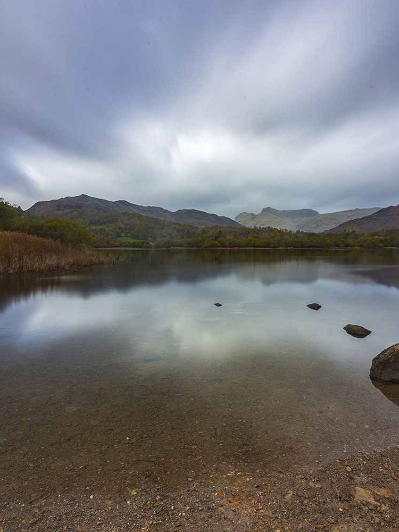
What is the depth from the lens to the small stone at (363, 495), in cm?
326.4
